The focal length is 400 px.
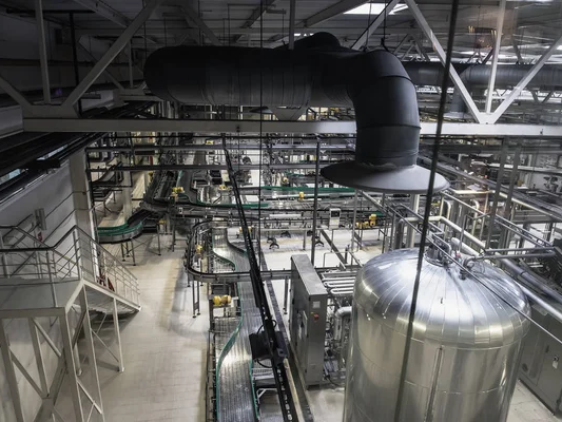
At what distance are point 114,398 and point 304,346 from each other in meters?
3.29

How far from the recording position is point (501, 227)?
316 inches

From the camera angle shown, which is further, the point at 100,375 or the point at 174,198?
the point at 174,198

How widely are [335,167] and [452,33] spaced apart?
153 centimetres

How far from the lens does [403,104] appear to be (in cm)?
283

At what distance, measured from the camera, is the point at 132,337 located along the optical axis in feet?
27.7

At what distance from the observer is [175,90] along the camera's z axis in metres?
3.81

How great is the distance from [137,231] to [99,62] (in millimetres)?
8268

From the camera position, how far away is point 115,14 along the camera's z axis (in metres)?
5.45

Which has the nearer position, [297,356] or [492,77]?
[492,77]

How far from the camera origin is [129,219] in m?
11.5

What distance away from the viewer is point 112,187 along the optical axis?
11.5 m

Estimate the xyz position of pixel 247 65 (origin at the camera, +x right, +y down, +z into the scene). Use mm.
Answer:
(-308, -1330, 3715)

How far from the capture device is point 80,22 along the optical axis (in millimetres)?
6658

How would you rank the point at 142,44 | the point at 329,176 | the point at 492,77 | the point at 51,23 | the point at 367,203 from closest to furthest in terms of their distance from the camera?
the point at 329,176
the point at 492,77
the point at 51,23
the point at 142,44
the point at 367,203

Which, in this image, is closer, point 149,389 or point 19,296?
point 19,296

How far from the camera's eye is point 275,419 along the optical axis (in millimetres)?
6143

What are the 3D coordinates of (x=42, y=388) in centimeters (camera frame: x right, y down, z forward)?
(-359, 268, 622)

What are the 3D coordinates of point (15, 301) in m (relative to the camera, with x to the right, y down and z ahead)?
(-3.18, 1.08, 4.95)

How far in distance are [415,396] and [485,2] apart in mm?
4327

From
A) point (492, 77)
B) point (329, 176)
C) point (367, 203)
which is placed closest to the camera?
point (329, 176)

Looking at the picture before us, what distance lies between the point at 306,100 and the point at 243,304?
563cm

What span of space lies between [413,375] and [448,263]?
123 centimetres
